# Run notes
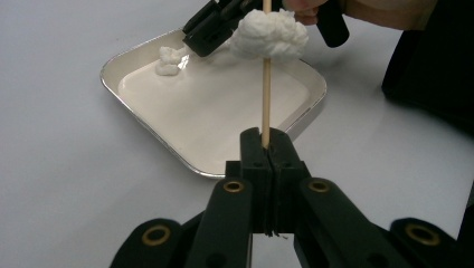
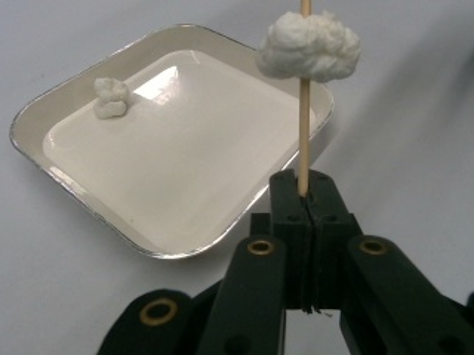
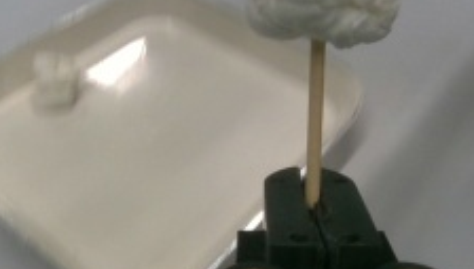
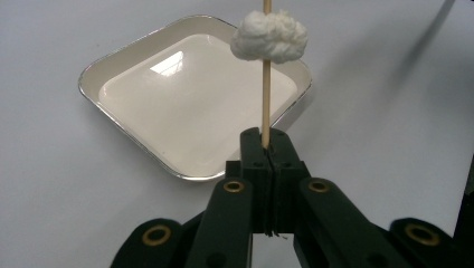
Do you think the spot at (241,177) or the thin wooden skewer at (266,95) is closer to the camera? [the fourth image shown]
the spot at (241,177)
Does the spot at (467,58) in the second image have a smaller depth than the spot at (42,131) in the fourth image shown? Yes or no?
no
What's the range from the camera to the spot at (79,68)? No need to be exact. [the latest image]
approximately 22 cm
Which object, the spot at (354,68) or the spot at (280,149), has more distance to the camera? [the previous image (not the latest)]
the spot at (354,68)
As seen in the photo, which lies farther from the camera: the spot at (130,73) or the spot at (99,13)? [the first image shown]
the spot at (99,13)
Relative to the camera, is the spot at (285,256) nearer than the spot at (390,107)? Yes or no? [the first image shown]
yes
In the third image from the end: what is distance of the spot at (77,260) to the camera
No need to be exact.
approximately 16 cm
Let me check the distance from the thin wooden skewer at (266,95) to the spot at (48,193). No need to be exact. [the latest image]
approximately 15 cm
